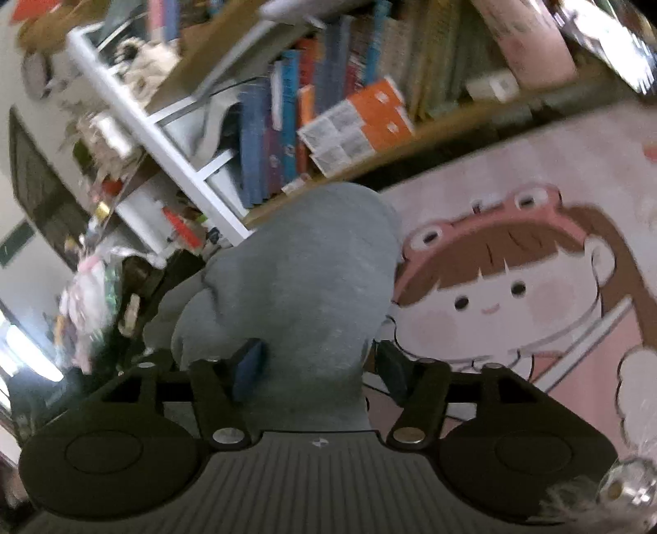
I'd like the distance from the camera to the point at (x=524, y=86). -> The camera is separated from the point at (x=524, y=86) by 23.9 centimetres.
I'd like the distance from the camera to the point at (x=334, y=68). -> The camera is separated from the point at (x=334, y=68) by 36.4 centimetres.
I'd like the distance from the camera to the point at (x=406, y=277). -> The camera is separated from the point at (x=406, y=277) by 22.5 centimetres.
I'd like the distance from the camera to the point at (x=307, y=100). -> The camera is separated from the point at (x=307, y=100) by 40.4 centimetres.
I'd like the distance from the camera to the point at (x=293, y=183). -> The camera is separated from the point at (x=293, y=183) by 48.7 centimetres.
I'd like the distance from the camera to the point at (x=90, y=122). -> The camera is separated from the point at (x=90, y=122) by 44.5 centimetres.
